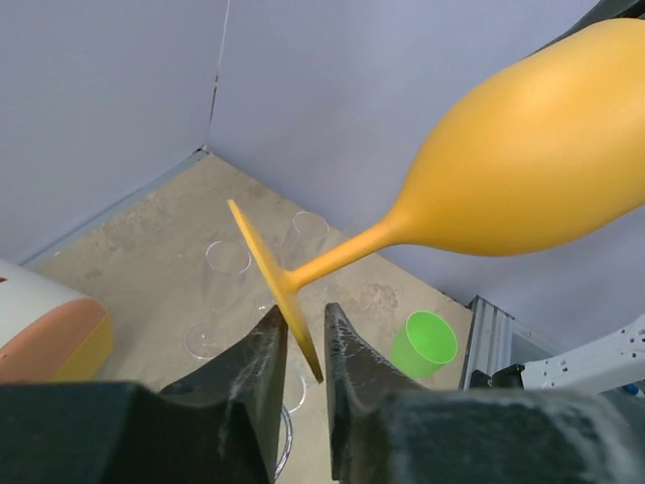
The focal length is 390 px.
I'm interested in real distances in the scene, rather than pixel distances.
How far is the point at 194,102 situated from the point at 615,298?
3.100 ft

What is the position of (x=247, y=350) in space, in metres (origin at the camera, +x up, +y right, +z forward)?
(-0.026, -0.020, 0.097)

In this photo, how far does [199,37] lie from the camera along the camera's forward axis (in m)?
0.72

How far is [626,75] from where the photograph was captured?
0.423 ft

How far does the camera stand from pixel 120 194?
0.74m

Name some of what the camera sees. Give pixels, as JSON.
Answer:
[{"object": "glass", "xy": [524, 161]}]

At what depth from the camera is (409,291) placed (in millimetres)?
846

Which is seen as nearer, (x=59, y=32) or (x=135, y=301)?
(x=59, y=32)

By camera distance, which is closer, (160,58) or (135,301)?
(135,301)

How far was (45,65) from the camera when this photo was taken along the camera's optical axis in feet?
1.57

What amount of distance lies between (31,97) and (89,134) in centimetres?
11.7

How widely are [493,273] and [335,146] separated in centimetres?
43.9

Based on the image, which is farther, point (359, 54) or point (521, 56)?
point (359, 54)

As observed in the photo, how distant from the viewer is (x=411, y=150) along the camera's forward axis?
2.497 feet

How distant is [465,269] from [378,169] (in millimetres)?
299

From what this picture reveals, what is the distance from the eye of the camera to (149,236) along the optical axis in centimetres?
70.6

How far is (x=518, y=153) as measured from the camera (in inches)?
5.27

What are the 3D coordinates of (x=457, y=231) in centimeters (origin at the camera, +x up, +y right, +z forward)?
(0.5, 4.9, 15.0)
